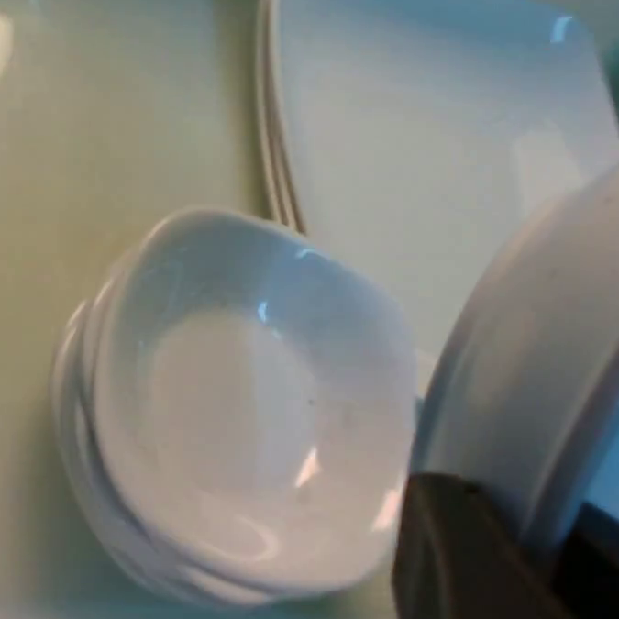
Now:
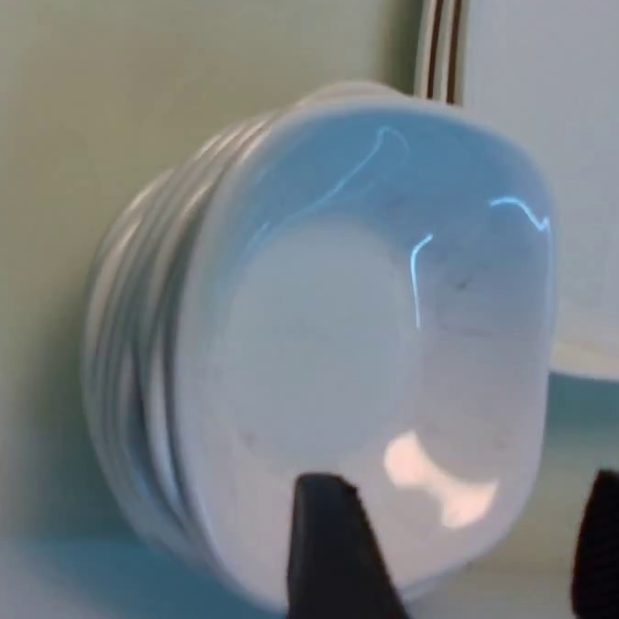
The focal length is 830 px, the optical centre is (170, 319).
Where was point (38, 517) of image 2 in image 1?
[40, 574]
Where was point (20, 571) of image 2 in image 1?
[32, 618]
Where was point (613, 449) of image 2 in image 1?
hidden
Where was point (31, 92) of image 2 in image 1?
out of view
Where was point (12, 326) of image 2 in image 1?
out of view
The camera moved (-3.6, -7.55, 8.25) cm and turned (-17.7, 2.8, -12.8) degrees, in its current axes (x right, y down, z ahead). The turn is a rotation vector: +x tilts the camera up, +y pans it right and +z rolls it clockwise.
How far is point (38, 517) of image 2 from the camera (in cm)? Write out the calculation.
In image 1: (40, 574)
Lens distortion: small
Without the rotation = (40, 574) rotated by (17.7, -2.8, 12.8) degrees = (-20, 275)
Disparity in y = 275 - 517 = -242 px
Pixels from centre = 275 - 319 = -44 px
Depth = (focal length * move down - pixels from centre * move ahead) / disparity = (830 * (-7.55) - (-44) * 8.25) / (-242) = (-6266.5 - (-363)) / (-242) = -5903.5 / (-242) = 24.4 cm
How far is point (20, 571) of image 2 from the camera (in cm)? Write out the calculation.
In image 1: (32, 618)
Lens distortion: small
Without the rotation = (32, 618) rotated by (17.7, -2.8, 12.8) degrees = (-34, 313)
Disparity in y = 313 - 571 = -258 px
Pixels from centre = 313 - 319 = -6 px
Depth = (focal length * move down - pixels from centre * move ahead) / disparity = (830 * (-7.55) - (-6) * 8.25) / (-258) = (-6266.5 - (-49.5)) / (-258) = -6217 / (-258) = 24.1 cm
